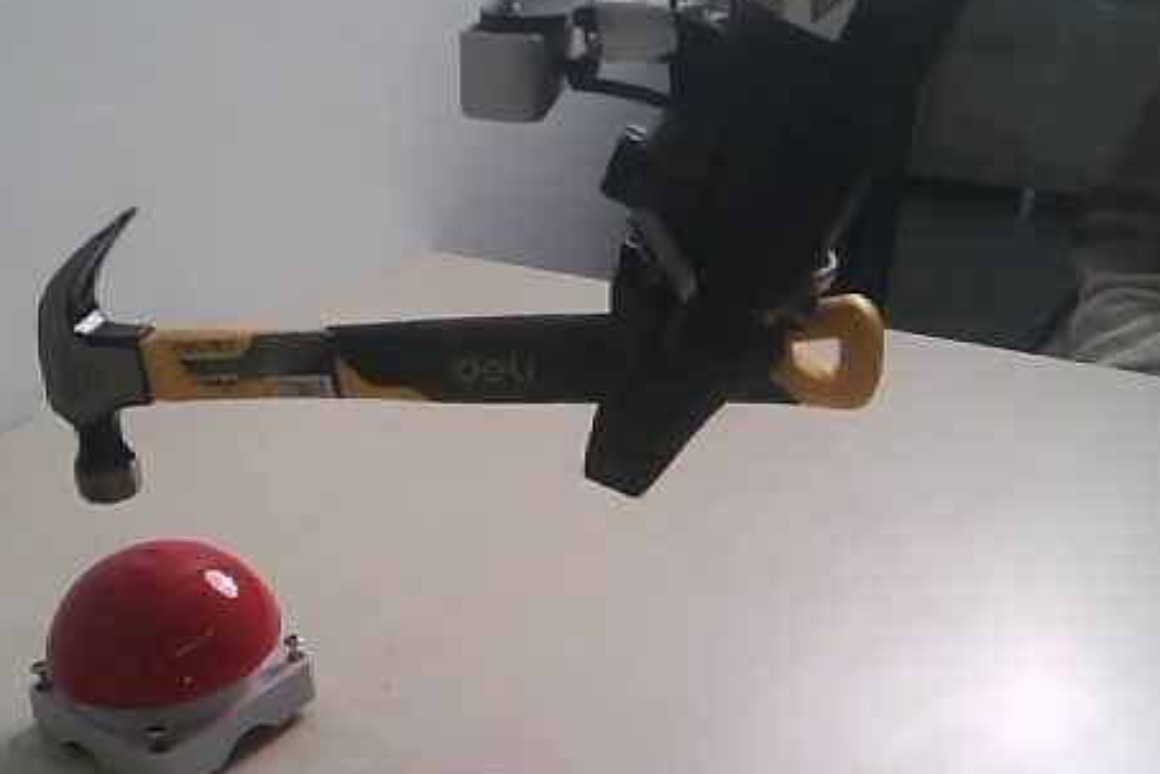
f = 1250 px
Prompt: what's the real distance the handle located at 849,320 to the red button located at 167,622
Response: About 27.1 cm

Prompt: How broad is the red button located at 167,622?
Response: About 8.8 cm

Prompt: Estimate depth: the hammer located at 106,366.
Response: About 41.5 cm

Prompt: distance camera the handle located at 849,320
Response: About 37.1 cm

